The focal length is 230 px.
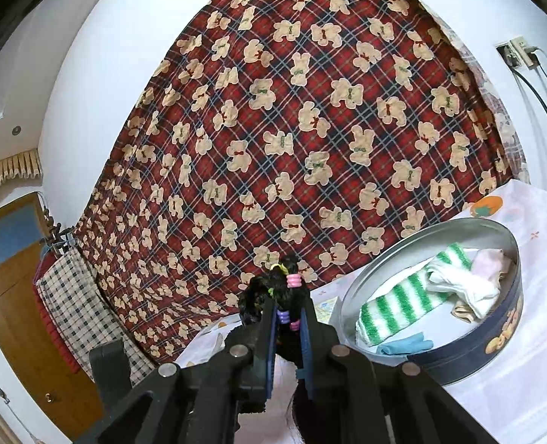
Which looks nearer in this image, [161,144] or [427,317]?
[427,317]

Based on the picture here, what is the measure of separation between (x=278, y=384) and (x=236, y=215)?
1.289 feet

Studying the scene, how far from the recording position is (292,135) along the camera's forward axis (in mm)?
465

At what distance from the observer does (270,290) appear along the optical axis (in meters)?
0.119

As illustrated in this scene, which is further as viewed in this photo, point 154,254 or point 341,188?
point 154,254

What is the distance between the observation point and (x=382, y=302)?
27.7cm

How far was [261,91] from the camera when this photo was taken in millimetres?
459

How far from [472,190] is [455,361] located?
0.437 meters

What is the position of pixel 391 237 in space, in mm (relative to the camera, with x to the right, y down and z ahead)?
(275, 32, 490)

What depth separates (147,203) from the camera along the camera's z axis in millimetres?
683

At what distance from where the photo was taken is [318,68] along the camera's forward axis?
1.309 feet

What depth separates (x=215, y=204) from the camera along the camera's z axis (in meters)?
0.577

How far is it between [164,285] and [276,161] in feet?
1.969

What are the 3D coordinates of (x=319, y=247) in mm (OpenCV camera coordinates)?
(107, 60, 536)

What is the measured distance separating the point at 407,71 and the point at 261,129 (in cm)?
35.6

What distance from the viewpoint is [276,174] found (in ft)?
1.665

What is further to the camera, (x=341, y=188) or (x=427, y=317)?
(x=341, y=188)

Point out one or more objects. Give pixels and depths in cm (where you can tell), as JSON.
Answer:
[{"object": "green-striped sock", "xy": [404, 299], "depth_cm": 26.3}, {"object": "tin", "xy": [483, 339]}]
